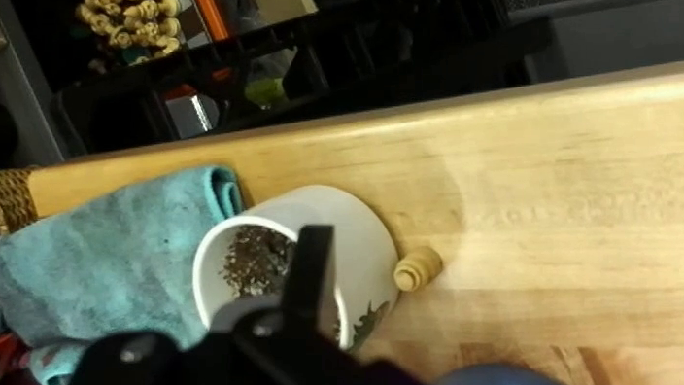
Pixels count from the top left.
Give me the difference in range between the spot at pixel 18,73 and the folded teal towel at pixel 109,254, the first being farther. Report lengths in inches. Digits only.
19.0
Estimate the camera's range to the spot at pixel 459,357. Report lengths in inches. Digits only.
13.1
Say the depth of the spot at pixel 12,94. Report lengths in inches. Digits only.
36.0
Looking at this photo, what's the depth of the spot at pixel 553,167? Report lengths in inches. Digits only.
11.0
